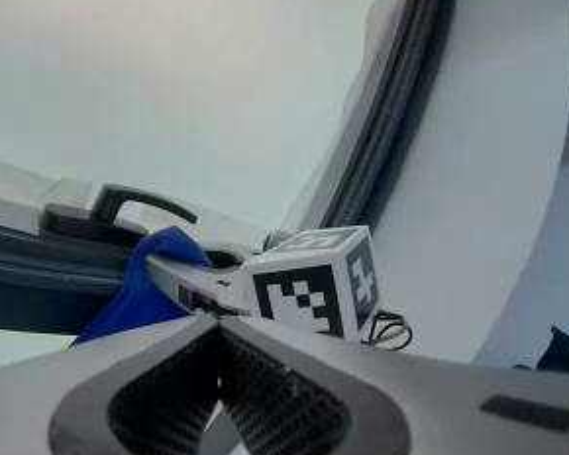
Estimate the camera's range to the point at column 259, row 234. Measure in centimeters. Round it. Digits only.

51

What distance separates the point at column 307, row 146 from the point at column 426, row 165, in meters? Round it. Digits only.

0.23

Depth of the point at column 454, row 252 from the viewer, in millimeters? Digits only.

483

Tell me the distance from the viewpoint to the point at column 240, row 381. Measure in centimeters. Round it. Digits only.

10

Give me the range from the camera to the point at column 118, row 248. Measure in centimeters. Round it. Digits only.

29

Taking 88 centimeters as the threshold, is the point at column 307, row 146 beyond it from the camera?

No

